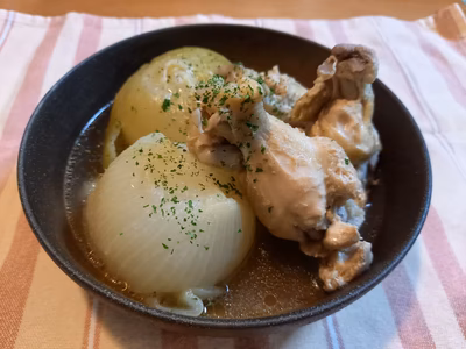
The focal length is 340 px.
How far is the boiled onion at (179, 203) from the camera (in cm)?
16.3
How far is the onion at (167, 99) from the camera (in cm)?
20.1
